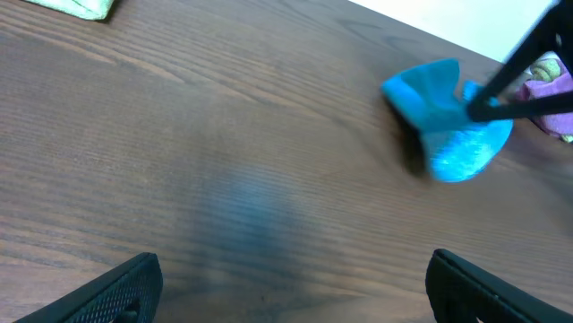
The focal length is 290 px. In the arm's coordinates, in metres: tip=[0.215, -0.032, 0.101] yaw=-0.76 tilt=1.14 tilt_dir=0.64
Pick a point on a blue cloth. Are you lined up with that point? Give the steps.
Blue cloth: pixel (462, 143)
Going straight down, the gripper lands at: (219, 320)
Offset right in the image: about 0.178 m
Offset up in the image: about 0.138 m
Image right, in the arm's axes = (cos(yaw), sin(yaw)) = (cos(-0.76), sin(-0.76)) = (0.725, -0.689)
Image up, in the arm's axes = (-sin(yaw), cos(yaw)) = (0.689, 0.725)
Move = offset right * image right + offset up * image up = 0.178 * (0.725, -0.689) + 0.138 * (0.689, 0.725) = (0.224, -0.023) m
New position = tip + move = (0.215, -0.032) + (0.224, -0.023) = (0.439, -0.055) m
Length of the move = sqrt(0.224^2 + (-0.023)^2) = 0.225 m
Lined up (within 0.02 m)? 0.225 >= 0.02, so no
